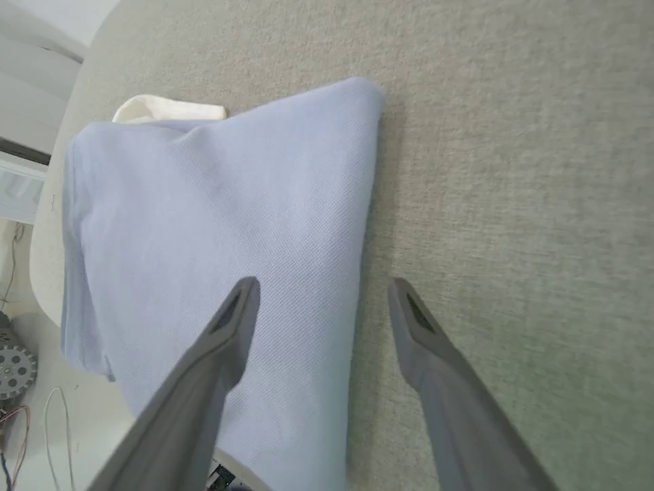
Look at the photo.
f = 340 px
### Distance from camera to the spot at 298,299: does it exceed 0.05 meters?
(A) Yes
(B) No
A

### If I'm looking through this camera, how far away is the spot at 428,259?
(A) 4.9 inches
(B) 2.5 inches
A

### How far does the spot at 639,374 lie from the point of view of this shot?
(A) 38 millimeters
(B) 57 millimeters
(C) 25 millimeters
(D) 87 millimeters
D

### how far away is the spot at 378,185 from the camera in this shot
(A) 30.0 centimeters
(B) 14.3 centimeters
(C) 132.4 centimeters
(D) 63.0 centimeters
B

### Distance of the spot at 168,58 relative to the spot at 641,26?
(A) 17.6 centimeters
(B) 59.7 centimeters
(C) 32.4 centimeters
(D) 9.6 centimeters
C

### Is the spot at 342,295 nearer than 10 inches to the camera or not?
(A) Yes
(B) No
A

